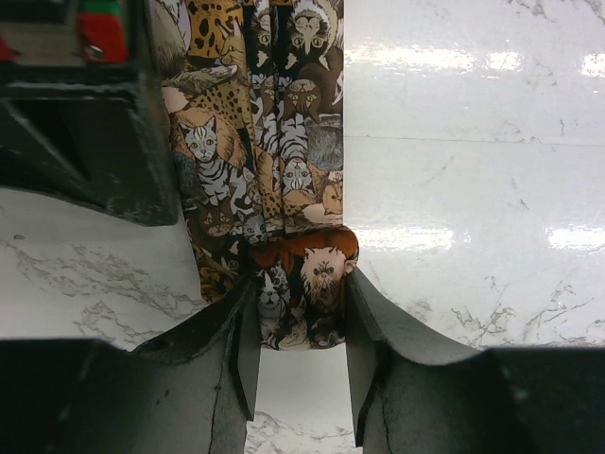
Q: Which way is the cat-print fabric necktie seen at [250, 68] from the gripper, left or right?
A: left
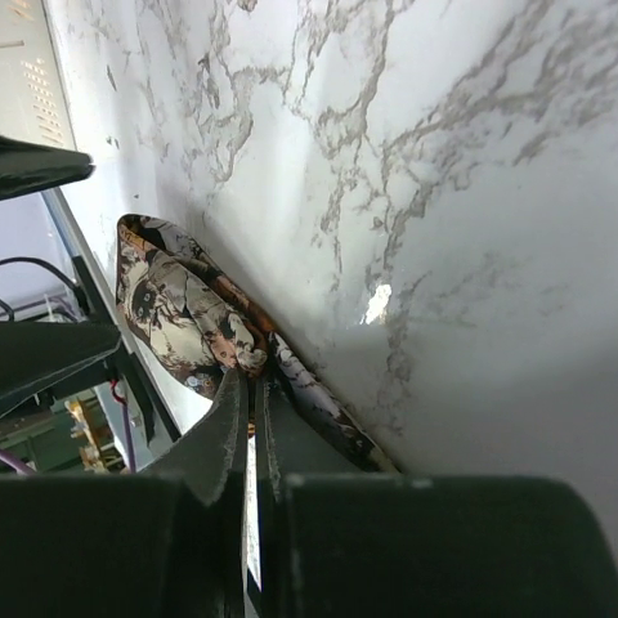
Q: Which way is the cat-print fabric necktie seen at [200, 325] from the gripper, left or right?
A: left
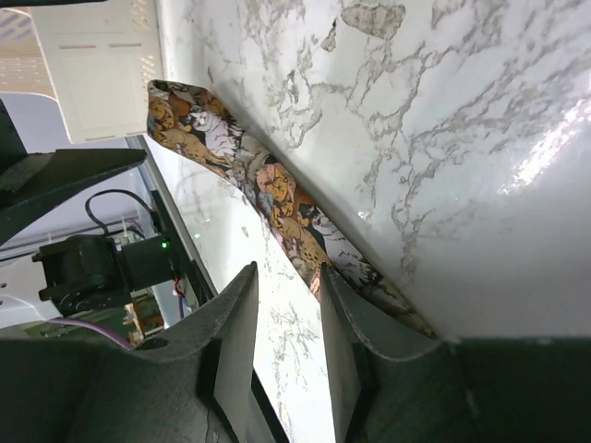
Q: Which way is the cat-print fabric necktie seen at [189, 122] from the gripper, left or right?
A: left
